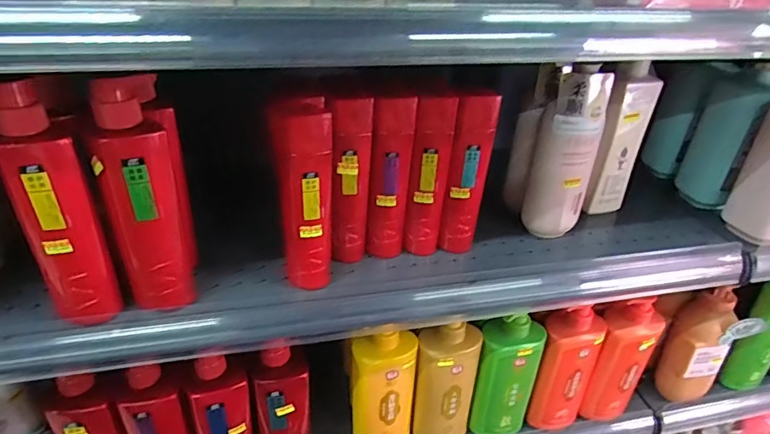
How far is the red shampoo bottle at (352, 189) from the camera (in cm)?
53.5
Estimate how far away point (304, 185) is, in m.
0.47
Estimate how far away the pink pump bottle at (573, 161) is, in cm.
58.6
